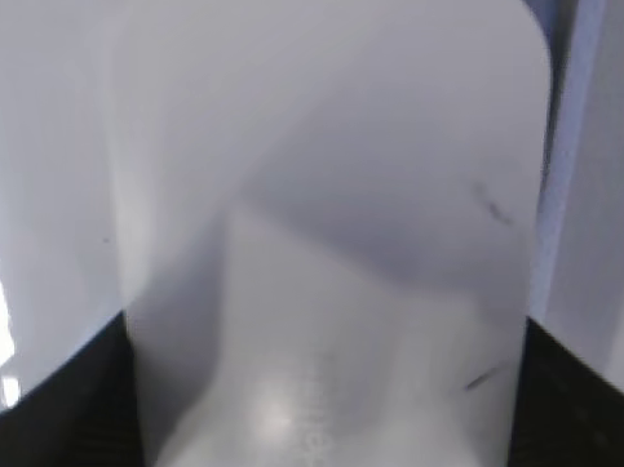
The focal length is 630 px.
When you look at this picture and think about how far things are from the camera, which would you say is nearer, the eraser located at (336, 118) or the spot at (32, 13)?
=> eraser located at (336, 118)
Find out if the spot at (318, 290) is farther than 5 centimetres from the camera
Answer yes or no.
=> yes
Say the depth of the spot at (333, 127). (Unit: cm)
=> 8.5
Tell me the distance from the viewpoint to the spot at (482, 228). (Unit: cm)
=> 8.8
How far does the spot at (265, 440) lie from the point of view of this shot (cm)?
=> 10.1
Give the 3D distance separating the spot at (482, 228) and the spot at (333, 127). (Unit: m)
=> 0.025
